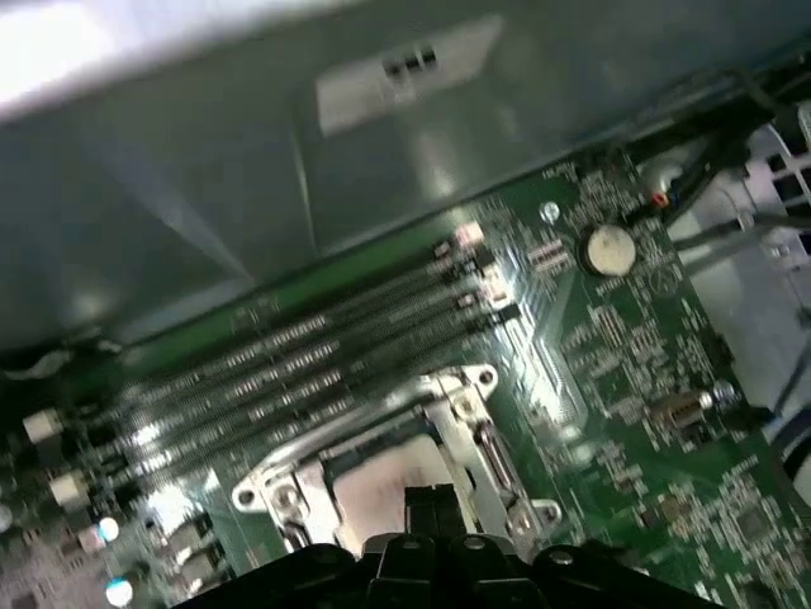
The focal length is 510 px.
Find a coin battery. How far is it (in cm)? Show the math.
Pixel: (611, 249)
Edge pixels: (608, 225), (608, 275)
Size in pixels = 275 − 225 = 50 px
Physical size ≈ 2.0 cm
Depth = focal length × physical size ÷ size in pixels = 510 × 2.0 ÷ 50 = 20.4 cm
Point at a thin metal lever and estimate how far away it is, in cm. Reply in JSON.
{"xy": [497, 461], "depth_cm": 17.8}
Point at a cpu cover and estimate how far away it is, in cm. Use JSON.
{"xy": [382, 486], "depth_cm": 17.1}
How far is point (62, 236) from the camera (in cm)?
8.0
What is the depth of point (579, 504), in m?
0.19
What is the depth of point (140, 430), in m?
0.17
